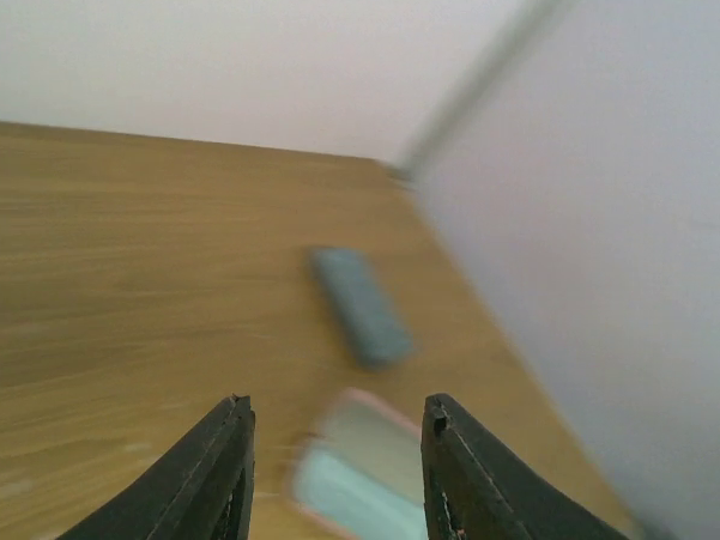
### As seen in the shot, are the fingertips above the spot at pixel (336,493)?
Yes.

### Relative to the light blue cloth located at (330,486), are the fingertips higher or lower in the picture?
In the picture, the fingertips appear higher than the light blue cloth located at (330,486).

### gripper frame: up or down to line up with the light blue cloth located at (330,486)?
Move the gripper down.

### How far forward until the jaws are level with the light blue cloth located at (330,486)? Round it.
Close to 0.23 meters.

